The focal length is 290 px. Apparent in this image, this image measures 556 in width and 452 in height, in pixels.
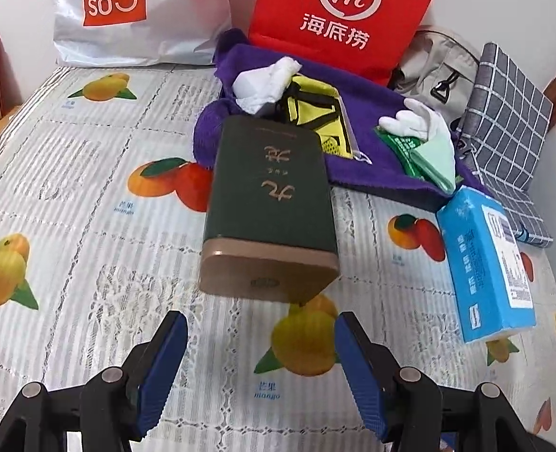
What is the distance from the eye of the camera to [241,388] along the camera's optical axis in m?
0.17

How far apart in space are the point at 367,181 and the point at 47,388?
0.31m

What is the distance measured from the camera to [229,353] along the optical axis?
17.6 centimetres

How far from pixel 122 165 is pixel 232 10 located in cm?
29.4

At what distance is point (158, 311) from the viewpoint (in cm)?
17.7

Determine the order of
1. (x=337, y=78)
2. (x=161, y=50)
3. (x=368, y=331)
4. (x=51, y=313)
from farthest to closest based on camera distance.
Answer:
(x=337, y=78)
(x=161, y=50)
(x=368, y=331)
(x=51, y=313)

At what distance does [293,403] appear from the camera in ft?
0.55

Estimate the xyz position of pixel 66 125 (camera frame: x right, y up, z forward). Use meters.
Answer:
(-0.219, 0.109, 0.236)

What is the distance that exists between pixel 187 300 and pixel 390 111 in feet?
1.31

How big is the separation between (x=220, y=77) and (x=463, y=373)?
1.271 feet

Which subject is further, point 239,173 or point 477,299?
point 477,299

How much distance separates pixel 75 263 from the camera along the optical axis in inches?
6.84

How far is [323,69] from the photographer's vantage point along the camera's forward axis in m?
0.37

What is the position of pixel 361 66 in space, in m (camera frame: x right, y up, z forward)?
(0.126, 0.238, 0.380)

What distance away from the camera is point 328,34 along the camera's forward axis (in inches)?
13.48

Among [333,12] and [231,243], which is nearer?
[231,243]

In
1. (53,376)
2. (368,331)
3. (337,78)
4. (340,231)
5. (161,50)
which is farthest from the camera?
(337,78)

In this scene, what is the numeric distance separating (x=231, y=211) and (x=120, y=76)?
0.926ft

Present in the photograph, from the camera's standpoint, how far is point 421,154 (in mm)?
306

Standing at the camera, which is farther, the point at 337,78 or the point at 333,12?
the point at 337,78

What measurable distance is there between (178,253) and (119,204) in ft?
0.22

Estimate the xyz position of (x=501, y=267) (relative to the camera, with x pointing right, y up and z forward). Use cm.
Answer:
(21.9, -3.6, 22.2)

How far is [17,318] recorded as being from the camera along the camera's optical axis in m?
0.14
